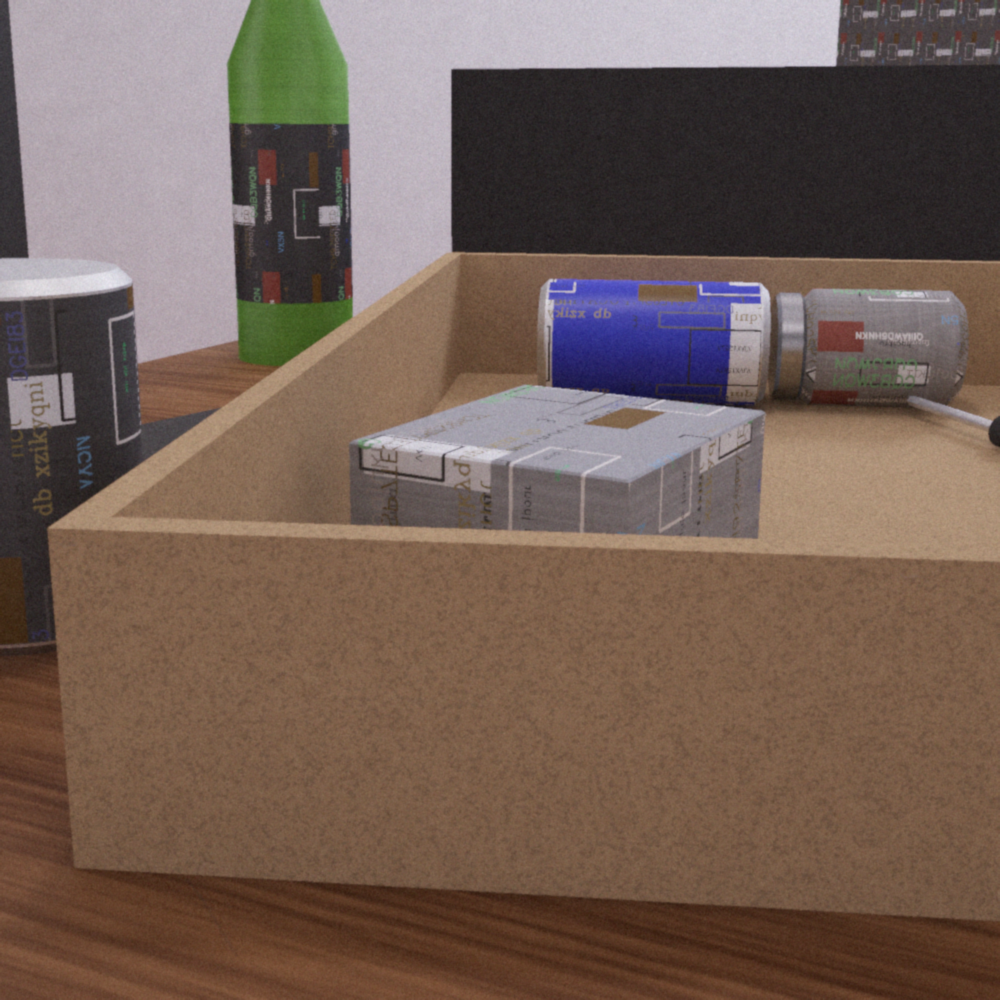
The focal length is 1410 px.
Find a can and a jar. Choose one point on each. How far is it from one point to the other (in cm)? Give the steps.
Can: pixel (655, 339), depth: about 74.0 cm
Jar: pixel (867, 347), depth: about 73.7 cm
Difference in the image plane: about 11.1 cm
Depth difference = 74.0 - 73.7 = 0.3 cm
Straight-line distance = sqrt(difference in the image plane^2 + depth difference^2) = sqrt(11.1^2 + 0.3^2) = 11.1 cm
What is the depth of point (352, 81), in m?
3.666
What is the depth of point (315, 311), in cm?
89.8
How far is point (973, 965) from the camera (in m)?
0.268
